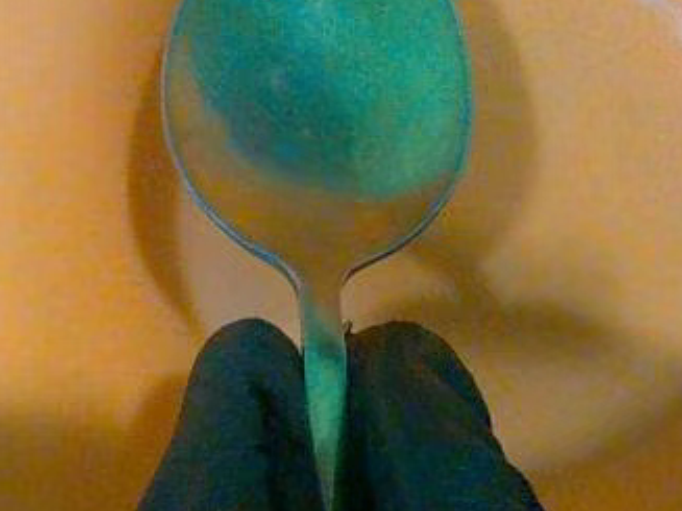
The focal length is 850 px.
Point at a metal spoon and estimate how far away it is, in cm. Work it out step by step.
Pixel: (318, 61)
Opposite edges: (225, 233), (471, 125)
Size in the image = √((471 - 225)² + (233 - 125)²) = 269 px
True size ≈ 4.0 cm
Distance from the camera = focal length × true size / size in the image = 850 × 4.0 / 269 = 12.6 cm
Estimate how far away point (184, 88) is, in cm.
11.8
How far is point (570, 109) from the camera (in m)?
0.136
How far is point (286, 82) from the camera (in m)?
0.118
